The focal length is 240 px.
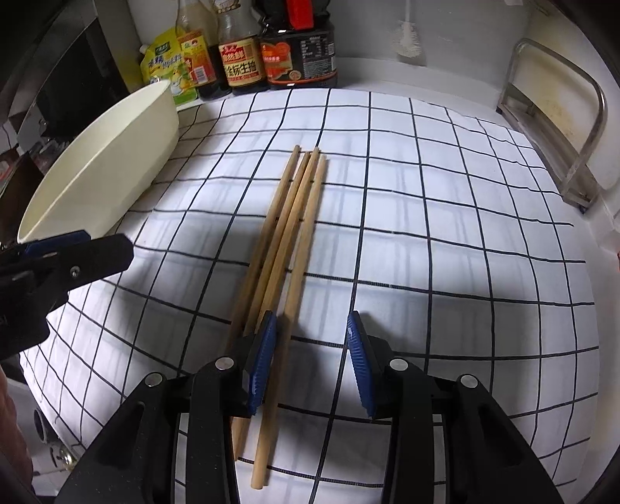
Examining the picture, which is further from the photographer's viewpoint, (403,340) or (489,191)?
(489,191)

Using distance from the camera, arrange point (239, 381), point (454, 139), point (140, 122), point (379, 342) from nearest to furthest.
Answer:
point (239, 381) → point (379, 342) → point (140, 122) → point (454, 139)

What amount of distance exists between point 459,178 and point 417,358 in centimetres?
15.5

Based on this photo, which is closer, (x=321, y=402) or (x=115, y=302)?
(x=321, y=402)

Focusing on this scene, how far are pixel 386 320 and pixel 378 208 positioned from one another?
0.08 meters

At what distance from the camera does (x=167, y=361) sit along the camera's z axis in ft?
0.40

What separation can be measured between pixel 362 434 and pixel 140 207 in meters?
0.27

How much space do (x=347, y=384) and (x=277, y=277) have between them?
0.07m

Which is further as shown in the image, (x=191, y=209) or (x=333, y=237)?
(x=191, y=209)

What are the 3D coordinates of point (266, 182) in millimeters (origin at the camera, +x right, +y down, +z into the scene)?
(-37, -67, 184)

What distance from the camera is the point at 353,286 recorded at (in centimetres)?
13.7

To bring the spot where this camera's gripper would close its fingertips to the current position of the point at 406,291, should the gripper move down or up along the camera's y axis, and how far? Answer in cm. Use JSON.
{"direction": "up", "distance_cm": 2.1}

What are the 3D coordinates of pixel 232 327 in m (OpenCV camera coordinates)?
(-0.046, 0.036, 0.129)

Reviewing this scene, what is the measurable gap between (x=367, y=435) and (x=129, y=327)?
0.568 ft

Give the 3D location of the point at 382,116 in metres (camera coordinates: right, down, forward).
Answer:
(0.073, -0.152, 0.203)

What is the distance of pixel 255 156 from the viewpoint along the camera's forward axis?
20.1 centimetres

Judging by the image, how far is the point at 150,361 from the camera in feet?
0.40

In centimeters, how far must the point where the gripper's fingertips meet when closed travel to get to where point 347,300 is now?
2.6

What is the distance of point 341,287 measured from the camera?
0.14m

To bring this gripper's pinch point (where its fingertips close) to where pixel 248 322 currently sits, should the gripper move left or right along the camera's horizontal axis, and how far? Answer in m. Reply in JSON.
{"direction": "left", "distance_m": 0.037}

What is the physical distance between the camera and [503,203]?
0.15 metres

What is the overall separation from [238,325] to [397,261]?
4.08 inches

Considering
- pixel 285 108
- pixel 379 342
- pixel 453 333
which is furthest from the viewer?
pixel 285 108

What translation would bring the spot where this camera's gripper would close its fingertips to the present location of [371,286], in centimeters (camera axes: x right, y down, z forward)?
(3.4, -2.4, 0.7)

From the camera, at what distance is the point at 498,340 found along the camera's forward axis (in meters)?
0.11

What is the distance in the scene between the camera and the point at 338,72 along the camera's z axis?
286 mm

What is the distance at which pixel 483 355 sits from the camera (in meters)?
0.11
